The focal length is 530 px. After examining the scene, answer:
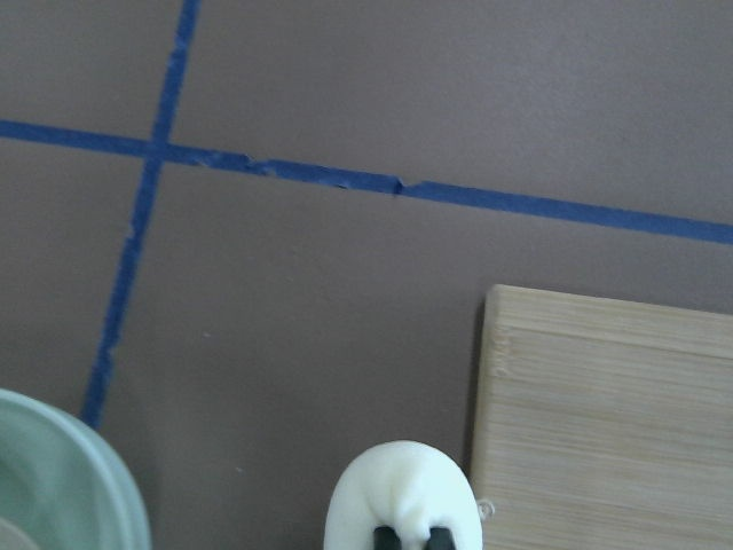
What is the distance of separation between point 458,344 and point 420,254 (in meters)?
0.047

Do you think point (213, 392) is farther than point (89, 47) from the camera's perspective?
No

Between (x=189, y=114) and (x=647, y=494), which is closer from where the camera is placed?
(x=647, y=494)

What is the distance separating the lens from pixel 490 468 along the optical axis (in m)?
0.226

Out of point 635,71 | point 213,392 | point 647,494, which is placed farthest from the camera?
point 635,71

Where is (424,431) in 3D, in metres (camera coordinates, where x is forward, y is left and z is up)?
(0.245, -0.026, -0.073)

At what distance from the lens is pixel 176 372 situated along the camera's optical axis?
0.255m

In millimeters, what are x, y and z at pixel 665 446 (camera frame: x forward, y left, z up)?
(227, -128, -74)

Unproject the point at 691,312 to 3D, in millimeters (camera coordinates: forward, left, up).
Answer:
(239, -146, -18)

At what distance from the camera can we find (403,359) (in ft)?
0.830

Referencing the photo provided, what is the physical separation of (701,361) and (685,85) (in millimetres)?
147

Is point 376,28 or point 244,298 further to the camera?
point 376,28

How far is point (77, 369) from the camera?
257 mm

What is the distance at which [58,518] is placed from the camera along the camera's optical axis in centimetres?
23.2

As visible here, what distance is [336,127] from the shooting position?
0.278 m

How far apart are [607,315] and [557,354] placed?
30 millimetres

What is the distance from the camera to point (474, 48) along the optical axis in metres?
0.286

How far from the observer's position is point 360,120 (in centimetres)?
27.9

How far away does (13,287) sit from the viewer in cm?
26.7

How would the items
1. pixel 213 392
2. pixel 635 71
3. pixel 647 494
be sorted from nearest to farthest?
pixel 647 494, pixel 213 392, pixel 635 71

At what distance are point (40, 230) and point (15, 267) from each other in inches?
0.87

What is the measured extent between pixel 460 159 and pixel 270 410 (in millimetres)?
157

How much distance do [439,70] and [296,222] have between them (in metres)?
0.113
